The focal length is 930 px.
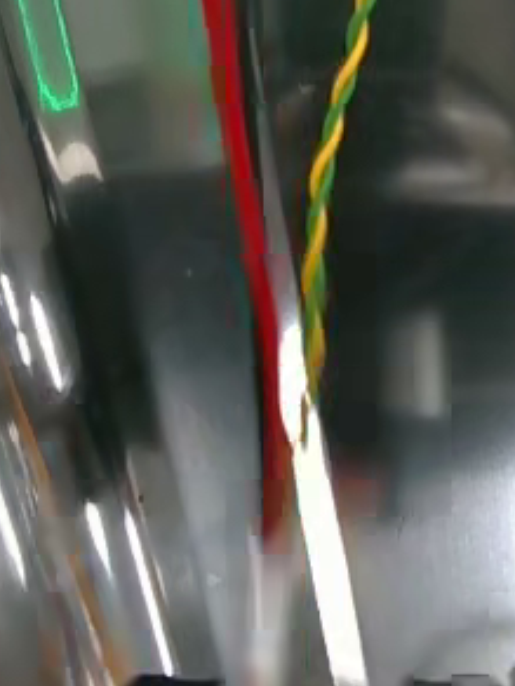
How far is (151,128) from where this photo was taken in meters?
0.111

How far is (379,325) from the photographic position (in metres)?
0.117

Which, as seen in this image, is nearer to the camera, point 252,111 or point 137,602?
point 252,111

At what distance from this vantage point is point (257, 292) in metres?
0.117

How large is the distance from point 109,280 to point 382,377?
37 mm

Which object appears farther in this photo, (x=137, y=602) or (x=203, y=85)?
(x=137, y=602)

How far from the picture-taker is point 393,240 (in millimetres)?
113

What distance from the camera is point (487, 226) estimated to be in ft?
0.363

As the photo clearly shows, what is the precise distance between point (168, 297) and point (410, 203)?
33mm

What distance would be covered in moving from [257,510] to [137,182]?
0.156ft

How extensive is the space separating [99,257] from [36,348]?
0.014m

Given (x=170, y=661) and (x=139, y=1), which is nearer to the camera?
(x=139, y=1)

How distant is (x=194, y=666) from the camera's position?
14.0cm

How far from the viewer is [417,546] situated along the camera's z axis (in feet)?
0.424

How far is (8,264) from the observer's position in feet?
0.372

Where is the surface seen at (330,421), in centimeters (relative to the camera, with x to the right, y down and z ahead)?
(1.0, 1.0, 12.3)

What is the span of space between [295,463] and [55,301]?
38mm

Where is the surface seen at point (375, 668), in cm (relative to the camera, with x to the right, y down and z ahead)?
(1.7, 4.7, 13.8)

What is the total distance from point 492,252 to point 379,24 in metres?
0.031

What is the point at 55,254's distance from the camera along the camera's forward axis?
115mm

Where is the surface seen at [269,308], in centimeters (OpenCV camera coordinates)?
(0.2, -0.4, 11.8)
